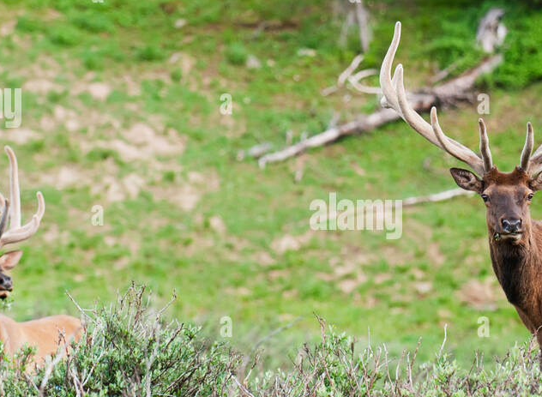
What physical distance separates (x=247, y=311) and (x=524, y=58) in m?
8.54

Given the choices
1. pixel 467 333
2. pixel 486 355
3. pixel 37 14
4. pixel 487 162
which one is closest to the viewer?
pixel 487 162

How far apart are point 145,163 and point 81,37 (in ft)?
14.7

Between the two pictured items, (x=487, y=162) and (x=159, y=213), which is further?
(x=159, y=213)

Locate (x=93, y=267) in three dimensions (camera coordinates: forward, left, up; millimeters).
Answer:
(17973, 2845, -1127)

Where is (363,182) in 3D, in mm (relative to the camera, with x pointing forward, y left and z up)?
(19755, -1658, 293)

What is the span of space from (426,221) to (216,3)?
8937mm

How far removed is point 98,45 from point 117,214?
5460mm

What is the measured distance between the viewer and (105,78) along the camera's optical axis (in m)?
22.2

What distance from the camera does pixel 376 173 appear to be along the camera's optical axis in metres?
19.9

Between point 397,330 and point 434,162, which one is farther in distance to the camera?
point 434,162

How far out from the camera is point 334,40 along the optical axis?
23408mm

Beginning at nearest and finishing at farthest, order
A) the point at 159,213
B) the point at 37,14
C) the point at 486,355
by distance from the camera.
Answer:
the point at 486,355 < the point at 159,213 < the point at 37,14

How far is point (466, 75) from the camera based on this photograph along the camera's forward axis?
853 inches

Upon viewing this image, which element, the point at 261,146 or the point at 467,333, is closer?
the point at 467,333

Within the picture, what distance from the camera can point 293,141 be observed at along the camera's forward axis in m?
20.9

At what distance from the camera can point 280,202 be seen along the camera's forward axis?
767 inches

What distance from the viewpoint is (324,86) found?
22211 millimetres

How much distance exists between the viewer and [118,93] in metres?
21.8

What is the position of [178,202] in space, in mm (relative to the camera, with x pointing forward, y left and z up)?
(19581, 1615, -82)

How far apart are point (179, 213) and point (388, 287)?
13.4 ft

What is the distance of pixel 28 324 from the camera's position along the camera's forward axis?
961 cm

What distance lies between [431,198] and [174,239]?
4.55 metres
